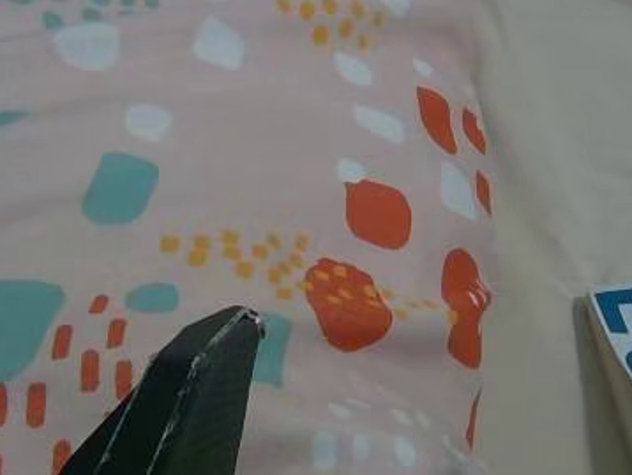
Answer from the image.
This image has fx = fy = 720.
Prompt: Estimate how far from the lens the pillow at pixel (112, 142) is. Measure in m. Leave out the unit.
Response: 0.219

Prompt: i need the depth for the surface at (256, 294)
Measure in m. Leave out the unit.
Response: 0.195

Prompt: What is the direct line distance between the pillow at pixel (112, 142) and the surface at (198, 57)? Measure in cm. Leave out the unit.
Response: 5.6

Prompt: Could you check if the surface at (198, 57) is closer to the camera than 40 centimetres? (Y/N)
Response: Y

